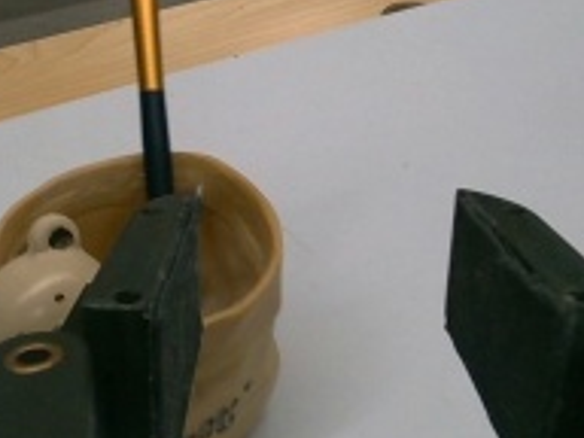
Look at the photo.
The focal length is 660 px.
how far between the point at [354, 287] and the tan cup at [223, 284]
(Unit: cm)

6.9

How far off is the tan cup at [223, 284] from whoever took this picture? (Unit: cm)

21.1

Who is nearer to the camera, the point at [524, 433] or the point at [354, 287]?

point at [524, 433]

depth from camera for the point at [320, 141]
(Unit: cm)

32.0

